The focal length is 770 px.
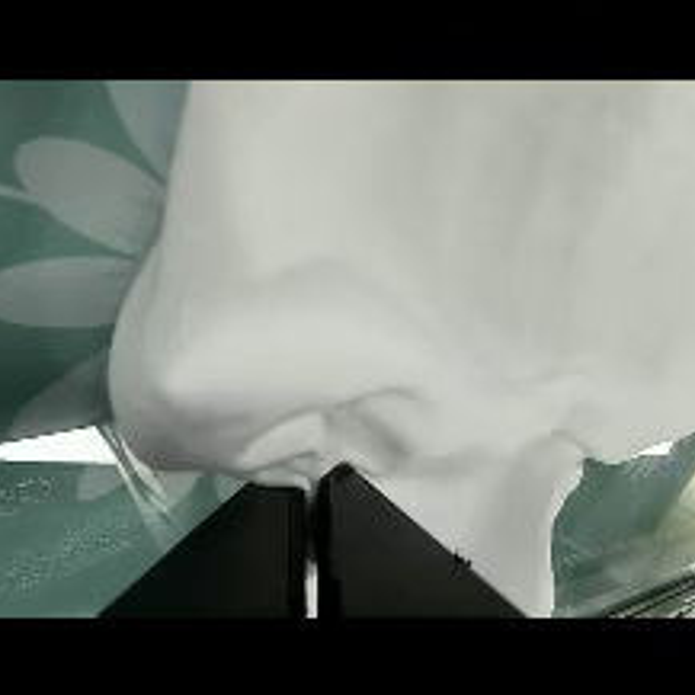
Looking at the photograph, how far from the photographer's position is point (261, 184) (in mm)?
141

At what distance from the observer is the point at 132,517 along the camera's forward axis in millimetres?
171

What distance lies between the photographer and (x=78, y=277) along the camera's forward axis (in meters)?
0.133

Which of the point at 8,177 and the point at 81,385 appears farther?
the point at 81,385

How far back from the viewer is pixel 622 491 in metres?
0.424

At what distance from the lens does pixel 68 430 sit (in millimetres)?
147

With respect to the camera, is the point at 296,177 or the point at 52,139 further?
the point at 296,177

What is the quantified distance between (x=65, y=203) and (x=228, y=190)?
0.028 m

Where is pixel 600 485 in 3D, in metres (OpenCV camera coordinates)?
(0.128, 0.070, 0.392)

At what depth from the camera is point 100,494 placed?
0.161 metres

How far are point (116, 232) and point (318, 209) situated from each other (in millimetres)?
40

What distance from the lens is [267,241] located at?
14.4cm

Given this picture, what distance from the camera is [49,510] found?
154 mm

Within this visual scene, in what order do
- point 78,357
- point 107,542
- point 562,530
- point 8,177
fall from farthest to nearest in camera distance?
point 562,530
point 107,542
point 78,357
point 8,177

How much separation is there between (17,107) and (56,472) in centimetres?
7.2

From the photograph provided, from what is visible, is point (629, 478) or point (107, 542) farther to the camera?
point (629, 478)

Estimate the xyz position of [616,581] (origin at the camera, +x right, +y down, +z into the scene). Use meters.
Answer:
(0.179, 0.156, 0.515)

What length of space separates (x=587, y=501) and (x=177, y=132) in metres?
0.321

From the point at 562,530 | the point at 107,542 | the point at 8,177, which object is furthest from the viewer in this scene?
the point at 562,530

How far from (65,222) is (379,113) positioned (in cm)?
6.6

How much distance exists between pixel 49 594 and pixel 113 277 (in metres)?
0.077

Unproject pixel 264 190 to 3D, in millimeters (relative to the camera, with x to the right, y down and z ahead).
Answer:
(-15, -29, 142)

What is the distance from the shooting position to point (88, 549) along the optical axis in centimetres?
16.7
